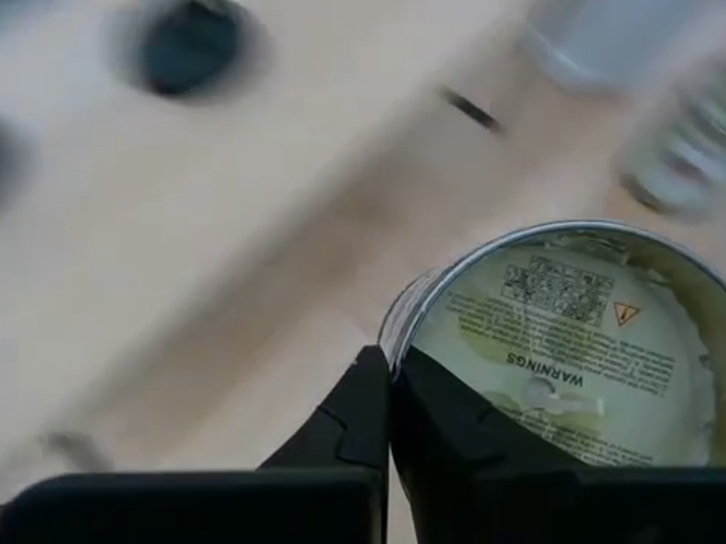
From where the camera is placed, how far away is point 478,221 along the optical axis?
40.4 centimetres

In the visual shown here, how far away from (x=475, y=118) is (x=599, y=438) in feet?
1.227

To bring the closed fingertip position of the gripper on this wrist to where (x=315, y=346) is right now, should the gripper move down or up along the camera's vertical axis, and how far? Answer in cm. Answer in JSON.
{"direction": "down", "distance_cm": 3.3}

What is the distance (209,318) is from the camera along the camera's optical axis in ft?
1.148

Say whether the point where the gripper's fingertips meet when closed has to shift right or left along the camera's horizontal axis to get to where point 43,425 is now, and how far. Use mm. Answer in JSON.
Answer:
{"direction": "left", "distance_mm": 127}

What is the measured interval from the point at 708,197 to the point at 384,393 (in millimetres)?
456

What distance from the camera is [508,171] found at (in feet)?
1.398

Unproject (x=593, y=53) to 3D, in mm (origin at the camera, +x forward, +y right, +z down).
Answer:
(421, 193, -184)

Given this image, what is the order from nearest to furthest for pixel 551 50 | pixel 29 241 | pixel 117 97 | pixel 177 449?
1. pixel 29 241
2. pixel 117 97
3. pixel 177 449
4. pixel 551 50

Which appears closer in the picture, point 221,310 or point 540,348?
point 540,348

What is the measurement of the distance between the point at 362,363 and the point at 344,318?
0.876 ft

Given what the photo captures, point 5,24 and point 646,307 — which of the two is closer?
point 646,307

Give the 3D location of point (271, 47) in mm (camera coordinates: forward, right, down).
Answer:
(261, -50, -121)

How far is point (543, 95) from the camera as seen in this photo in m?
0.462

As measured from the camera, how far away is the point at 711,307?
0.365ft

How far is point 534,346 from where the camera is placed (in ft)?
0.374

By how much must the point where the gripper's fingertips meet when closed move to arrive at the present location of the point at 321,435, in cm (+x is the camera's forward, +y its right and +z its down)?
(-4.4, -1.0, 0.2)

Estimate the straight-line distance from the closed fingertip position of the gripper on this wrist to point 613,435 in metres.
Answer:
0.057

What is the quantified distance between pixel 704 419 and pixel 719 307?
0.027m

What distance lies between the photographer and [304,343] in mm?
350

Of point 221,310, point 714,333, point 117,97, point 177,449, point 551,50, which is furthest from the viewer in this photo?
point 551,50

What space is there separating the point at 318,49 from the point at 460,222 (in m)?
0.190

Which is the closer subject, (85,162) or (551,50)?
(85,162)

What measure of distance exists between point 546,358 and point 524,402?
0.037 feet

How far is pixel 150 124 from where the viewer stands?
0.772 ft

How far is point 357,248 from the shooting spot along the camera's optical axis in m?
0.383

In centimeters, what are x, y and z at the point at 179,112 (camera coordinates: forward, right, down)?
(24.0, -9.2, -8.0)
